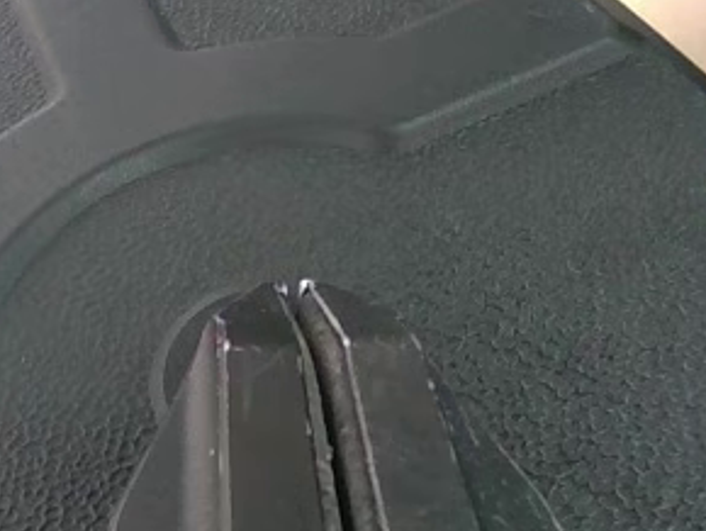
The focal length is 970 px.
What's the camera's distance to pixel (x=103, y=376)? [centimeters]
10.2 cm or so.
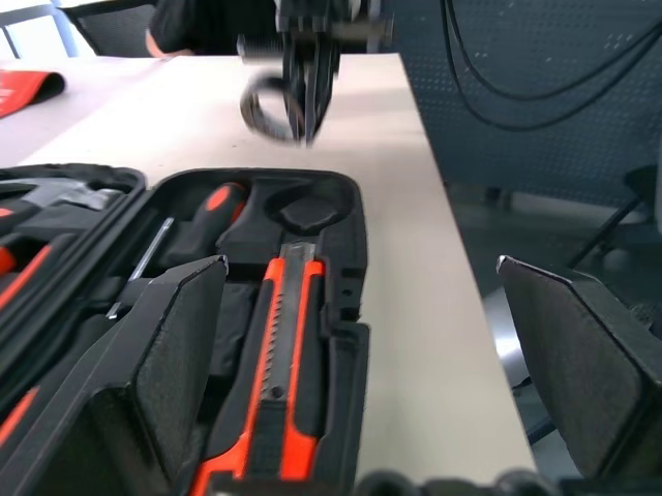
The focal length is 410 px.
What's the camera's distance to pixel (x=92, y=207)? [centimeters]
26.1 cm or so.
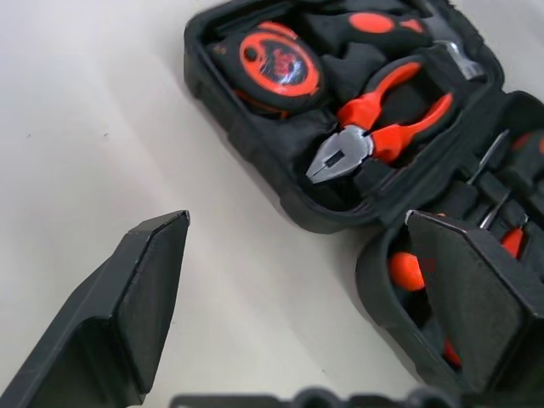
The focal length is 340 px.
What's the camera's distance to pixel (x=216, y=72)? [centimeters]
16.4 cm or so.
